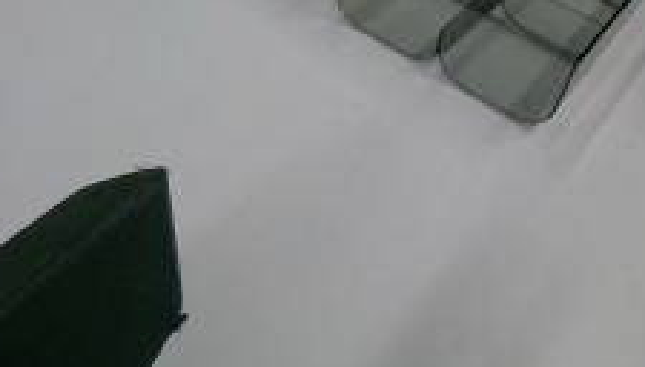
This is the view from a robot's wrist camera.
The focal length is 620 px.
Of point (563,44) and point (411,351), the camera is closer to point (411,351).
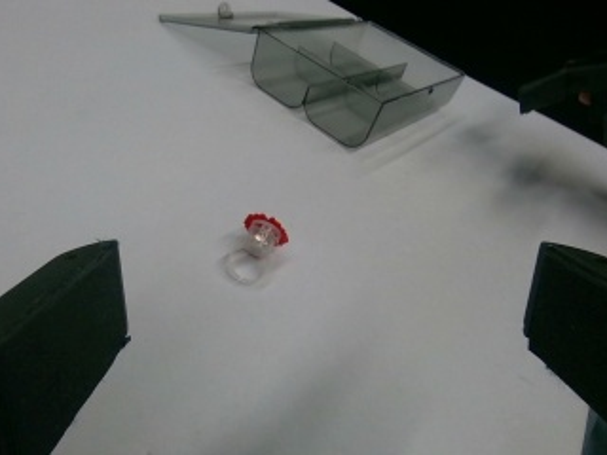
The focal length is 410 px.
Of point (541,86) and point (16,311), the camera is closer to point (16,311).
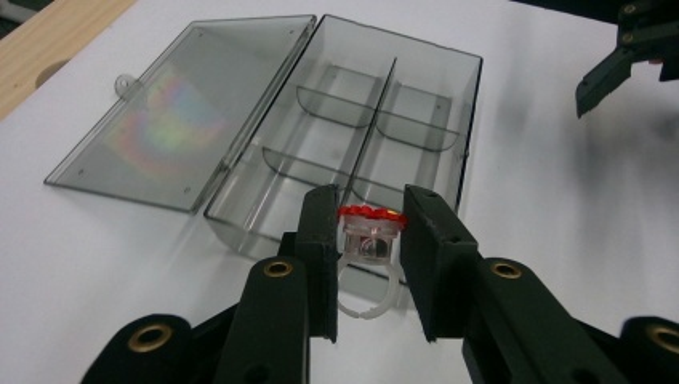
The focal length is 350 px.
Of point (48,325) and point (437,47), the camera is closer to point (48,325).
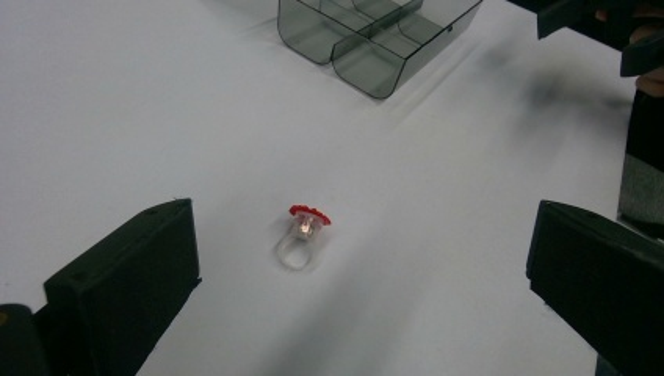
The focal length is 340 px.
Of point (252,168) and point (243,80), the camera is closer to point (252,168).
